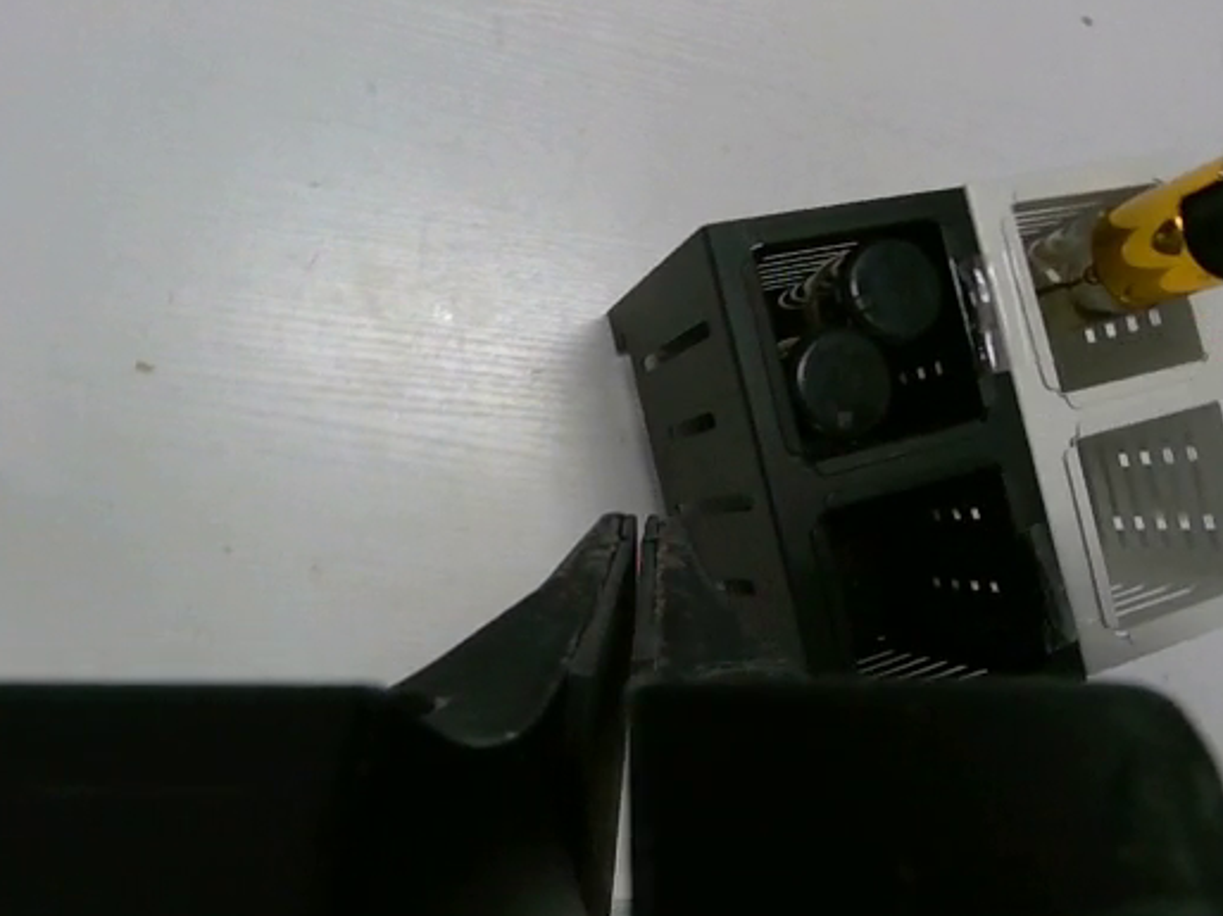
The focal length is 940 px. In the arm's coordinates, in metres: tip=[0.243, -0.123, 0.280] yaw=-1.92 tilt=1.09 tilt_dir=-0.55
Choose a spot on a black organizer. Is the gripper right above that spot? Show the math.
Black organizer: pixel (874, 531)
Spot straight below the gripper: (444, 562)
Gap right in the picture ~ 0.182 m
Gap up in the picture ~ 0.015 m
Picture right, in the arm's axes = (cos(yaw), sin(yaw)) = (cos(-1.92), sin(-1.92)) = (-0.342, -0.940)
Picture up, in the arm's axes = (-sin(yaw), cos(yaw)) = (0.940, -0.342)
Move = gap right * picture right + gap up * picture up = 0.182 * (-0.342, -0.940) + 0.015 * (0.940, -0.342) = (-0.048, -0.176) m
New position = tip + move = (0.243, -0.123) + (-0.048, -0.176) = (0.195, -0.299) m
Distance to move = sqrt((-0.048)**2 + (-0.176)**2) = 0.182 m
Lined up (within 0.02 m)? 0.182 >= 0.02, so no
